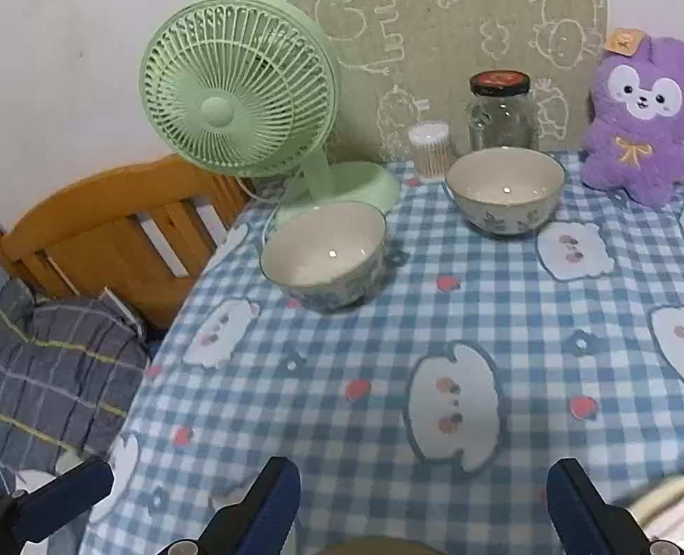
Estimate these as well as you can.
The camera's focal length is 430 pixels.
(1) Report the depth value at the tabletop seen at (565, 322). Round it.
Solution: Around 0.34 m.
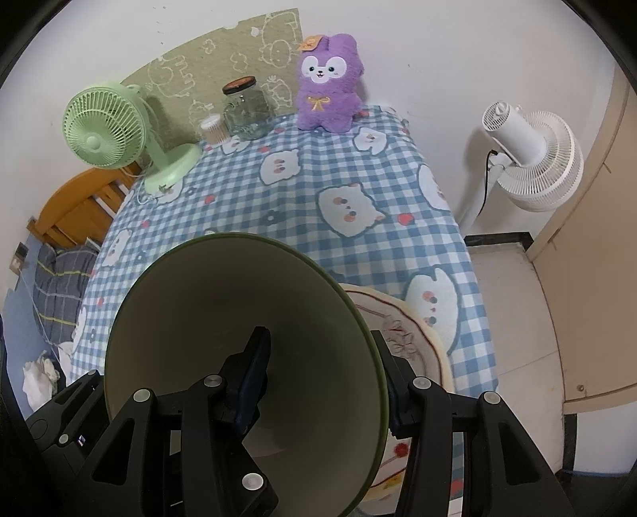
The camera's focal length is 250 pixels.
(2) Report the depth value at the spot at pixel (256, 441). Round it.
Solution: Around 0.11 m.
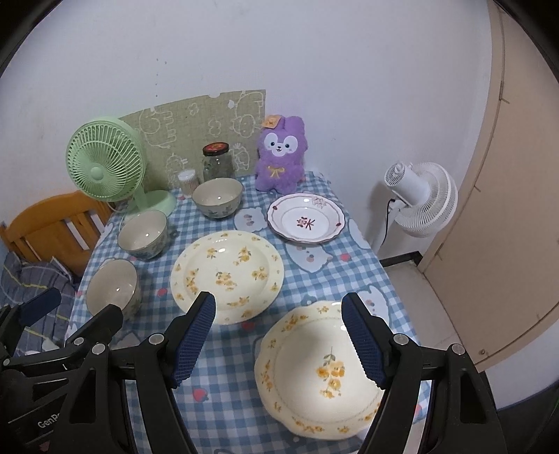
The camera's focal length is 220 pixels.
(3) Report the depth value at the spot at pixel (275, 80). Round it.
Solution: Around 0.47 m.
